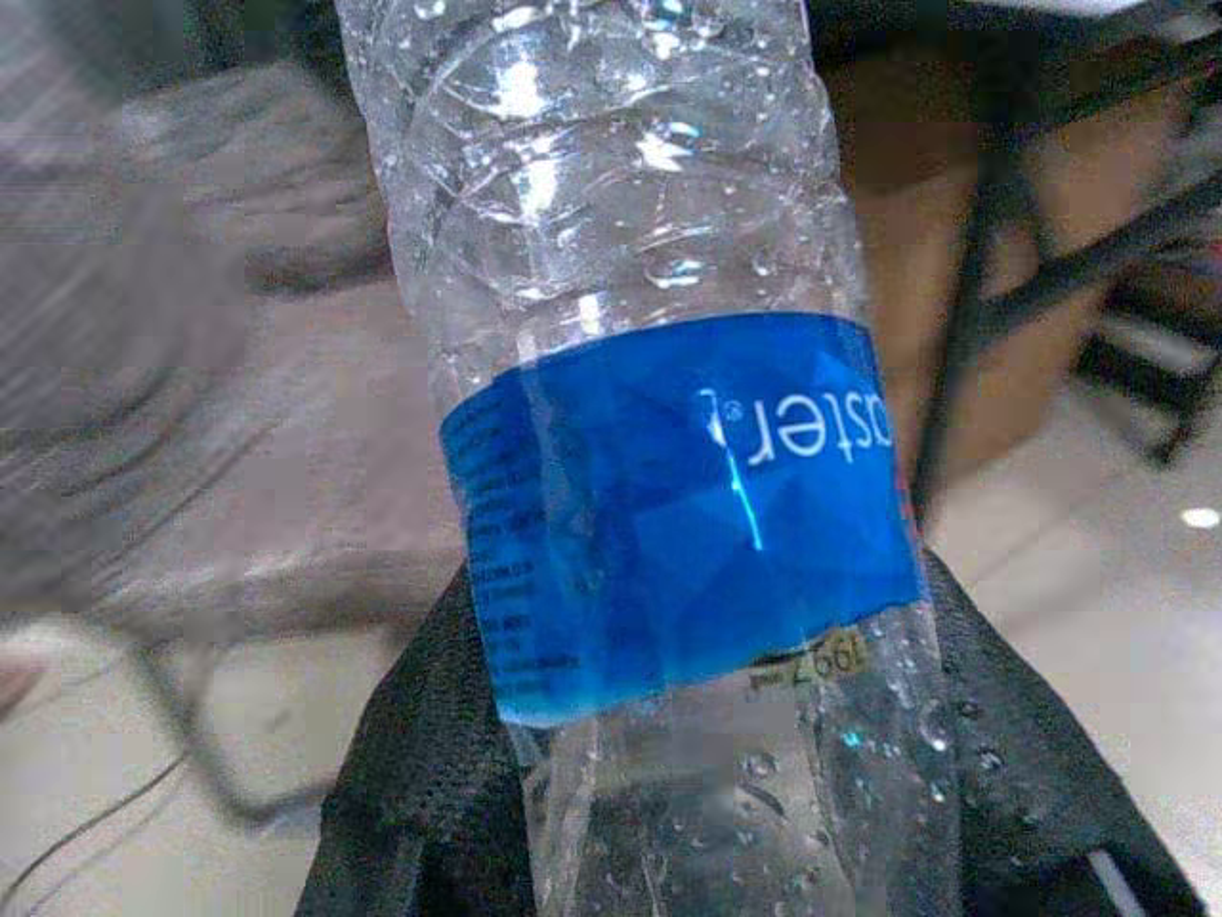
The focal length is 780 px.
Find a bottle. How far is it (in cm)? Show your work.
Pixel: (625, 247)
Opposite edges: (459, 498), (882, 406)
Apparent size = √((882 - 459)² + (498 - 406)²) = 433 px
True size ≈ 3.8 cm
Depth = focal length · true size / apparent size = 780 · 3.8 / 433 = 6.8 cm
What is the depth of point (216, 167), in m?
1.010
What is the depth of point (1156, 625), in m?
0.844
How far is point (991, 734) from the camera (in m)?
0.062
